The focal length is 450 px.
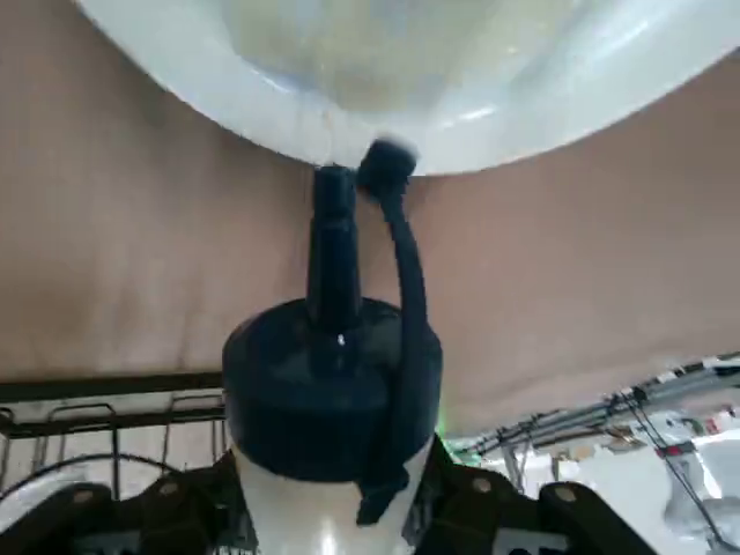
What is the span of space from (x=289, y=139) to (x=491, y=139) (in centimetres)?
6.7

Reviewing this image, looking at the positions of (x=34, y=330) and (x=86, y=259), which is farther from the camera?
(x=34, y=330)

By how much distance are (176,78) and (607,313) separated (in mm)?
416

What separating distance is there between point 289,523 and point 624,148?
200 millimetres

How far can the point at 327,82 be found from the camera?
0.428 feet

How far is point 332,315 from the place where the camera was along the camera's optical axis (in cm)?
9.3

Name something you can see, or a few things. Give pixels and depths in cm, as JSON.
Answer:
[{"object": "bottle", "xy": [330, 522], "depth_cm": 9.6}]

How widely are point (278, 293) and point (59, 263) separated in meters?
0.108

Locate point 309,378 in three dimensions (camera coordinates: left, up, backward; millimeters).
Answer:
(13, -19, -89)

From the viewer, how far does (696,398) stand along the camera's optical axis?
1.367m

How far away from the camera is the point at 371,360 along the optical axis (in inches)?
3.70

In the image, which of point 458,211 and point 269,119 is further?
point 458,211

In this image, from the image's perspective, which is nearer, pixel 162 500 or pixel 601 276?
pixel 162 500

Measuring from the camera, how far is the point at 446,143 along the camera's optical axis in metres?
0.149

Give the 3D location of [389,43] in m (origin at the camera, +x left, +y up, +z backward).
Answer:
(-0.004, 0.068, -0.127)

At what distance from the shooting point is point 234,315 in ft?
0.922

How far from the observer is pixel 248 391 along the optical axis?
0.090 meters

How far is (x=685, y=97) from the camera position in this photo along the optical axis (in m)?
0.176
